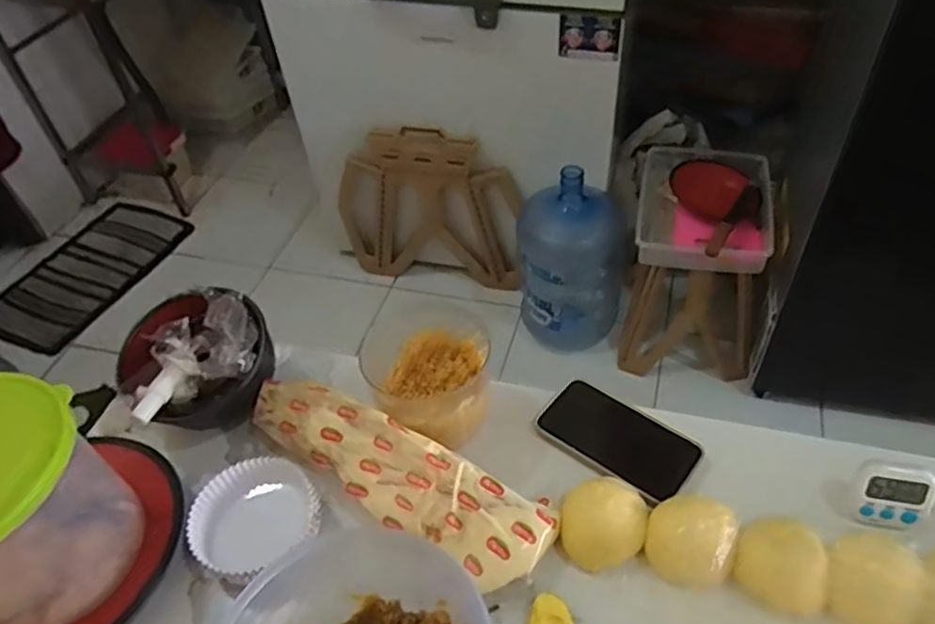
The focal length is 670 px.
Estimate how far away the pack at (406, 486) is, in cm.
58.1
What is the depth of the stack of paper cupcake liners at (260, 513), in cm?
57.2
